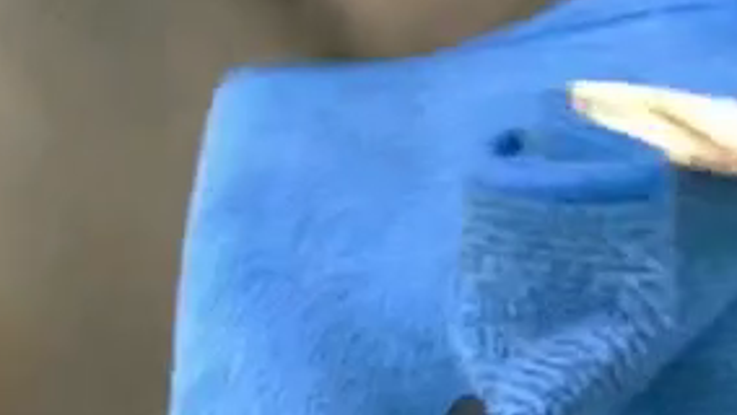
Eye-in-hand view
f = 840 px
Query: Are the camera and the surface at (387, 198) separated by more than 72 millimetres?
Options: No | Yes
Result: Yes
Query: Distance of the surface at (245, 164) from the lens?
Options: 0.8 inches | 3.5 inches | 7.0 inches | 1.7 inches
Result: 7.0 inches
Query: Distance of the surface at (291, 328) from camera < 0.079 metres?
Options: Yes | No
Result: No
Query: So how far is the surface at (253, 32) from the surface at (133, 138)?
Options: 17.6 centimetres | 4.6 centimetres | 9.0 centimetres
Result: 4.6 centimetres
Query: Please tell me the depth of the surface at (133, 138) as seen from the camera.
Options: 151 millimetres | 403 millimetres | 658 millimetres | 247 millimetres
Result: 247 millimetres
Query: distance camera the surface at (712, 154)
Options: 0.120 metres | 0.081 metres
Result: 0.120 metres
